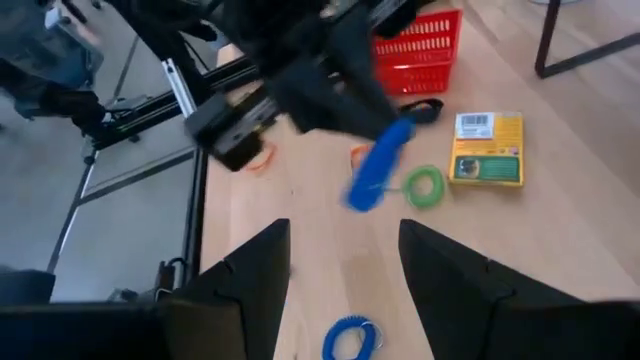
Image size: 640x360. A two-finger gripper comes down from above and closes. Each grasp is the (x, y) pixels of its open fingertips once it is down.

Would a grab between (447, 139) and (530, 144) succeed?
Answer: Yes

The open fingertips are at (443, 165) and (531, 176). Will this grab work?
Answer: Yes

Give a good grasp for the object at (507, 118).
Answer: [[444, 149], [532, 151]]

